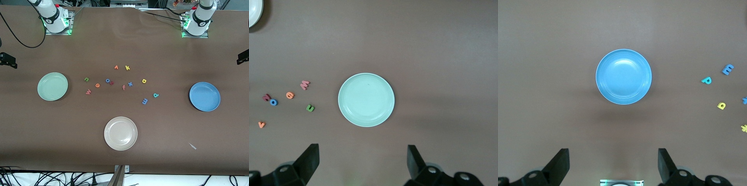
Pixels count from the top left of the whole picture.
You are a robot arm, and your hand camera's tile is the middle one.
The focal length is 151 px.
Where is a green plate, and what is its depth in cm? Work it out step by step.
Position in the image: (366, 99)
Edge pixels: (338, 100), (394, 100)
Span in pixels = 394 - 338 = 56 px
Actual span ≈ 19.9 cm
Depth = focal length · actual span / span in pixels = 151 · 19.9 / 56 = 53.7 cm
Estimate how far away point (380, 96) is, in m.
0.542
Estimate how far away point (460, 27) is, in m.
0.482
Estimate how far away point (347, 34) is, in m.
0.503
